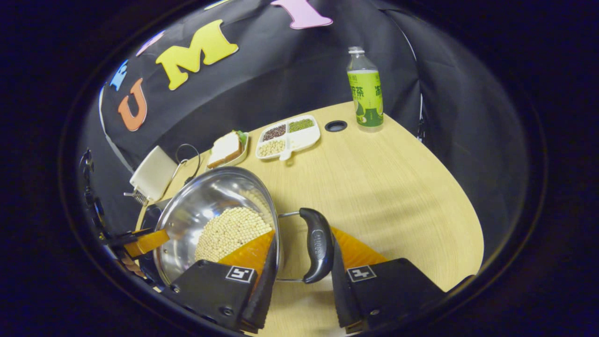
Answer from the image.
A straight line from the surface at <324, 214> to the surface at <260, 197> would be 8.9 centimetres long.
The direct distance between the surface at <227, 94> and the surface at <185, 248> works out to 59.0 centimetres.
The camera sees the surface at <279, 90> at a depth of 50.0 centimetres.
Out of the surface at <185, 248> and the surface at <227, 94>, the one further from the camera is the surface at <227, 94>.
The surface at <422, 131> is more remote from the camera than the surface at <324, 214> by 38.7 centimetres.
The distance between the camera and the surface at <249, 184> comes out to 20.1 centimetres.
